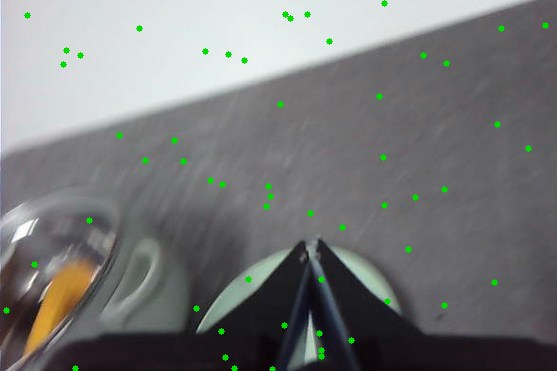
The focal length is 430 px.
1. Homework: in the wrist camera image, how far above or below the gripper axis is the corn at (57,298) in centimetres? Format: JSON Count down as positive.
{"down_cm": 20.4}
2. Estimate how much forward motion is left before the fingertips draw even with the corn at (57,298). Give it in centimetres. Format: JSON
{"answer_cm": 23.8}
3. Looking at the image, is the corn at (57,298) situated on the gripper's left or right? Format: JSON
{"answer": "left"}
